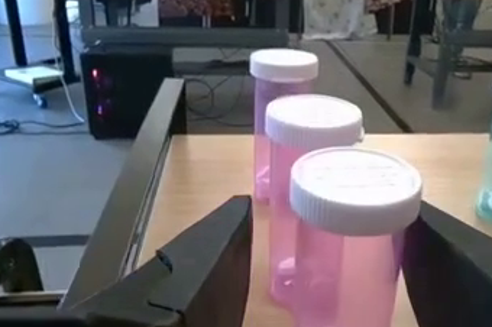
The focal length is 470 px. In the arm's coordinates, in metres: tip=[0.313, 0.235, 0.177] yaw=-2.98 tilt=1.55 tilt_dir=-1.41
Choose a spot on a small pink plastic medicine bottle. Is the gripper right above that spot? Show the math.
Small pink plastic medicine bottle: at (353, 265)
Spot straight below the gripper: (334, 219)
Gap right in the picture ≈ 0.003 m
Gap up in the picture ≈ -0.022 m
Picture right, in the arm's axes = (cos(yaw), sin(yaw)) = (cos(-2.98), sin(-2.98)) = (-0.987, -0.161)
Picture up, in the arm's axes = (-sin(yaw), cos(yaw)) = (0.161, -0.987)
Move = gap right × picture right + gap up × picture up = 0.003 × (-0.987, -0.161) + (-0.022) × (0.161, -0.987) = (-0.007, 0.021) m
New position = tip + move = (0.313, 0.235) + (-0.007, 0.021) = (0.306, 0.256) m
Distance to move = √((-0.007)² + 0.021²) = 0.022 m
Lined up (within 0.02 m)? 0.022 ≥ 0.02, so no
